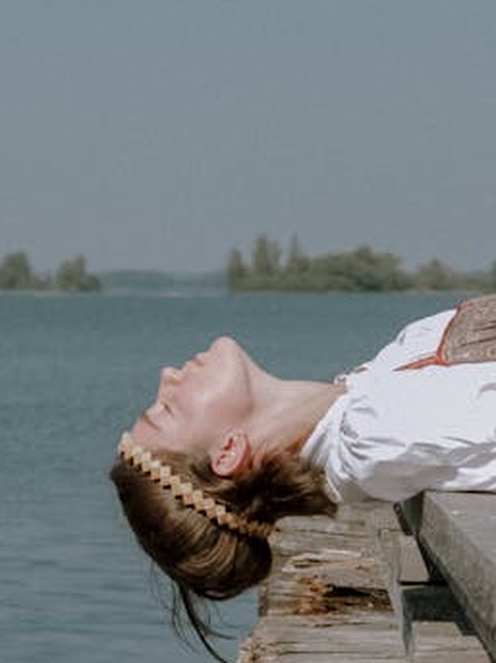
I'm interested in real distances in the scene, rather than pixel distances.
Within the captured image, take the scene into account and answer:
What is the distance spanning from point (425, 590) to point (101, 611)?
1260 centimetres

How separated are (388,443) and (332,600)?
10.9 feet

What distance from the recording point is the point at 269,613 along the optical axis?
291 inches

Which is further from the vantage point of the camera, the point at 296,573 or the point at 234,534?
the point at 296,573

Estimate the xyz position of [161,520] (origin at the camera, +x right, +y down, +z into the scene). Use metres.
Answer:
(-0.18, 0.40, 4.61)

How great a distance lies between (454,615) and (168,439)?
2.32 ft

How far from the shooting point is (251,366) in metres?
4.74

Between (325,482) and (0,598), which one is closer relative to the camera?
(325,482)

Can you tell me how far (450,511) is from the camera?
3.86 m

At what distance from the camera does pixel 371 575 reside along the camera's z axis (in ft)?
25.1

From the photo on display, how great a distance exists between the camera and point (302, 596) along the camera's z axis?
7625mm

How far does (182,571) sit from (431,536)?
750 mm

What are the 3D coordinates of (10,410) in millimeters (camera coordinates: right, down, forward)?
(-5487, 1832, 51086)

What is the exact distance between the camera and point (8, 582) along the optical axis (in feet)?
62.9

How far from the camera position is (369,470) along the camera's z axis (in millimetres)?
4349

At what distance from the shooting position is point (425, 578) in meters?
4.84

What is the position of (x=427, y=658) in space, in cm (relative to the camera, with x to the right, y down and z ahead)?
(34, 63, 420)

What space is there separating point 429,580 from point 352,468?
21.6 inches

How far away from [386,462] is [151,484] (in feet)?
1.80

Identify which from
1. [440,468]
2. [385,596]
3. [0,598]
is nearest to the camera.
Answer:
[440,468]

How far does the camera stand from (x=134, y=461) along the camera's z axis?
4.61 m

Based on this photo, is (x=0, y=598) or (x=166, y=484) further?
(x=0, y=598)

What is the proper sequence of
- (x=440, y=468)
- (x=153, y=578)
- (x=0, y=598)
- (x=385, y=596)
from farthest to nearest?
1. (x=0, y=598)
2. (x=385, y=596)
3. (x=153, y=578)
4. (x=440, y=468)
